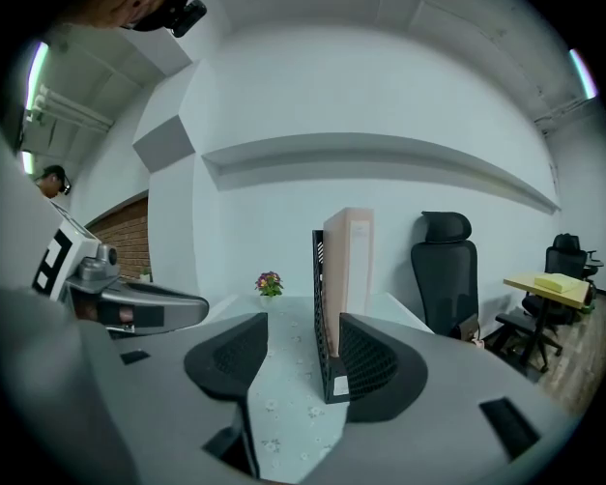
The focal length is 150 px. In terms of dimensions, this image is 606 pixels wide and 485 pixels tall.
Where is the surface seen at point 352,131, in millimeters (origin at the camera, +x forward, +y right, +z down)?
(522, 212, -476)

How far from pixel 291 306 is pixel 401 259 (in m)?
0.62

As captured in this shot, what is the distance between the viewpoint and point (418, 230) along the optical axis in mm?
675

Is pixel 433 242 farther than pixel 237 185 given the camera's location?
No

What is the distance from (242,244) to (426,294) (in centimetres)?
94.8

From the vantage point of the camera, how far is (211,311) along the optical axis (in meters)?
0.52

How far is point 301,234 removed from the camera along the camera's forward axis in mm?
721

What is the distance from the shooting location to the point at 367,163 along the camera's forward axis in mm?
675

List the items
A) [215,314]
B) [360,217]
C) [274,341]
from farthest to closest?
[215,314] > [274,341] > [360,217]

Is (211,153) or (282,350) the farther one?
(211,153)

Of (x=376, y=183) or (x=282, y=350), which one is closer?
(x=282, y=350)

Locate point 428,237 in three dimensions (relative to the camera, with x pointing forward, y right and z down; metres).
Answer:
(0.580, 0.609, -0.026)

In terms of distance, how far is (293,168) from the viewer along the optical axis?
706mm

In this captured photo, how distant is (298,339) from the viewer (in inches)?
15.12

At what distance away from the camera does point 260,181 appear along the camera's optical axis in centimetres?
72.2

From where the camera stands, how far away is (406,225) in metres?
0.68

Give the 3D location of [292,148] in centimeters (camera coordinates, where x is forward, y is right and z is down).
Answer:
(64.5, -5.2, -46.5)

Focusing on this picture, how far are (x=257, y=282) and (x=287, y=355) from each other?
0.31 m

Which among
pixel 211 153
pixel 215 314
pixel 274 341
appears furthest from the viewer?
pixel 211 153

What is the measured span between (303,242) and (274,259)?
0.575ft

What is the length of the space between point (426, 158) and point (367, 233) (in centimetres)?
94.2

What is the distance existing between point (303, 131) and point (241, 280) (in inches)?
31.63

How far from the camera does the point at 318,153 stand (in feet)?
2.27
